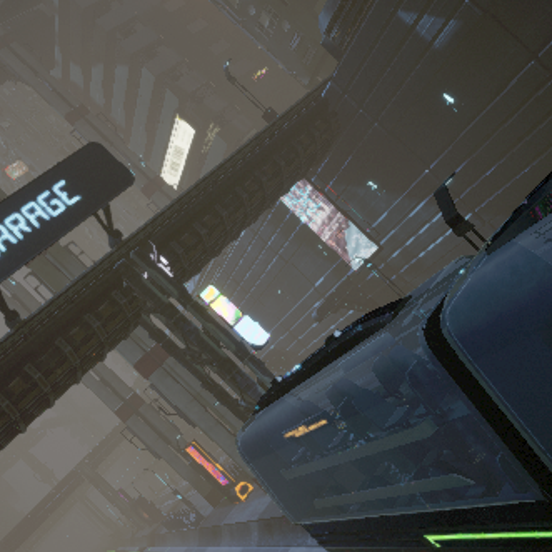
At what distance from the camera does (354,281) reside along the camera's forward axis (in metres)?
33.3

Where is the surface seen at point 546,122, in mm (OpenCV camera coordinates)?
(9850, -5375, 22331)

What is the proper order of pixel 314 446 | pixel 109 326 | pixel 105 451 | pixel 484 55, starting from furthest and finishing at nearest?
pixel 105 451 > pixel 484 55 > pixel 109 326 > pixel 314 446

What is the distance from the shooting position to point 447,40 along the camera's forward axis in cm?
2277

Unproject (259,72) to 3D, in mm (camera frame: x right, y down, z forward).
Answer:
(-1991, -19022, 56062)

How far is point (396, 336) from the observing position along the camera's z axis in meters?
32.9

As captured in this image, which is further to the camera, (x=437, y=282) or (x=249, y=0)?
(x=249, y=0)

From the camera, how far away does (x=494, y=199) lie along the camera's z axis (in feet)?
82.6

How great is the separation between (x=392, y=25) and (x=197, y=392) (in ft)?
61.9

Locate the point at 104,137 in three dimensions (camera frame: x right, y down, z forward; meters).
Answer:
(-14.89, -11.47, 47.14)

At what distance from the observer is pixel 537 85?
2181 centimetres

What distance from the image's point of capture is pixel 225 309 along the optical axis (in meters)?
20.8

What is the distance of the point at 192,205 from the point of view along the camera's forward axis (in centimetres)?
2162

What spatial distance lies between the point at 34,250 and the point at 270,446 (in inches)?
373

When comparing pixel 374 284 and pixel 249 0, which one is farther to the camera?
pixel 249 0

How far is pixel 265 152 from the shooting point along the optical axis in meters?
24.3

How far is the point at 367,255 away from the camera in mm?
31554

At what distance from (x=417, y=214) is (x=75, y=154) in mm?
16697

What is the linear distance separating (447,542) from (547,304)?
4.50 m

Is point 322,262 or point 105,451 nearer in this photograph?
point 322,262

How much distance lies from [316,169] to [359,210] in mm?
3202

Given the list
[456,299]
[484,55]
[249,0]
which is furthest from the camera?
[249,0]

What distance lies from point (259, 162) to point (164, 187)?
2481cm
